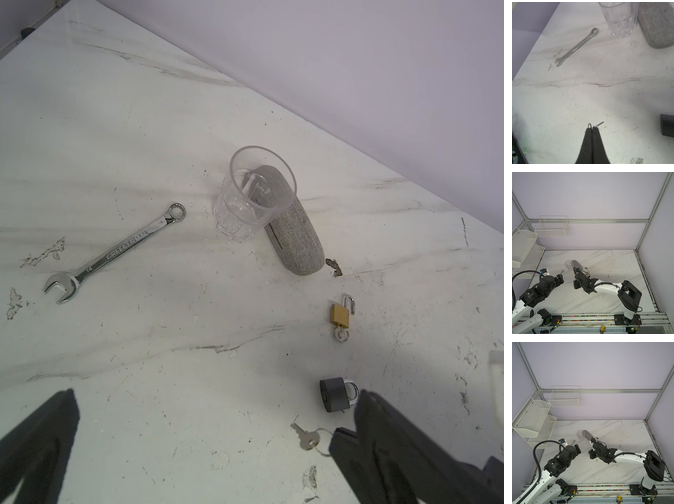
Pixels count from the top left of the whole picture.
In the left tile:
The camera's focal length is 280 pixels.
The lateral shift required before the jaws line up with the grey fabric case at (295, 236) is 104 millimeters to the right.
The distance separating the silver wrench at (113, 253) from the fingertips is 257 millimeters.
